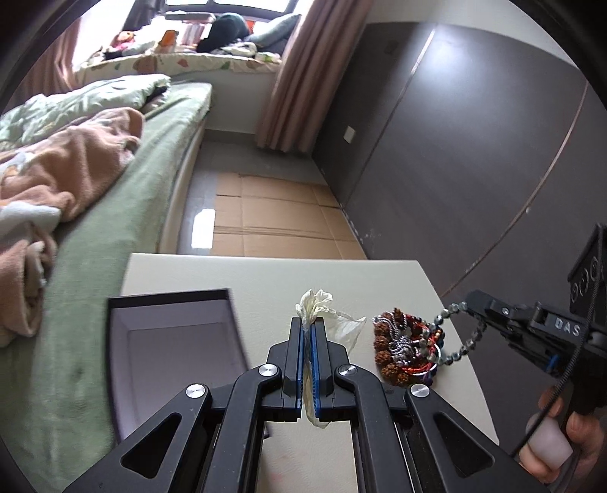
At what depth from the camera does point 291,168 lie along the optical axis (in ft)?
4.725

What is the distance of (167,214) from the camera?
50.6cm

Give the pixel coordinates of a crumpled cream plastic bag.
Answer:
(326, 314)

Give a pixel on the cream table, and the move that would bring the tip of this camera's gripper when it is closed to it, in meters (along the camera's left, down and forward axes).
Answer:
(265, 280), offset (0.045, -0.016, 0.133)

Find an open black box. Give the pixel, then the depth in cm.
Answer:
[170,341], 17.7 cm

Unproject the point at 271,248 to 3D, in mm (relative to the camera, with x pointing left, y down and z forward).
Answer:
(133, -61, 924)

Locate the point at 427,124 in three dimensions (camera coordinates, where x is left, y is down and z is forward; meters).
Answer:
(-0.471, -0.536, 0.690)

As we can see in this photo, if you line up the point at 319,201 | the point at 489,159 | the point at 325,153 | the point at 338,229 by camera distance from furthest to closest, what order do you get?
the point at 325,153
the point at 319,201
the point at 338,229
the point at 489,159

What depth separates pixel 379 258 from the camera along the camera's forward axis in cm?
99.0

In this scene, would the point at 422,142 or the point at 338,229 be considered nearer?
the point at 422,142

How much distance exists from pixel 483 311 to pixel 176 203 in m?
0.715

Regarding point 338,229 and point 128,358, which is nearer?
point 128,358

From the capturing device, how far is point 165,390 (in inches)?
5.80

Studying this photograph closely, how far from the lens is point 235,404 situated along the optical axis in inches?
2.22

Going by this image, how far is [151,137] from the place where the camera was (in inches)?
16.06

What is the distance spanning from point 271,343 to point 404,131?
983mm

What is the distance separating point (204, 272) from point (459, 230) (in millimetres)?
718

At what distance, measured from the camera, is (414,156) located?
77.6 centimetres

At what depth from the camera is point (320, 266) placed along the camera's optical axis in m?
0.305

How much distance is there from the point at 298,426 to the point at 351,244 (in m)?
0.992

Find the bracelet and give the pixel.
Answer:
(464, 341)
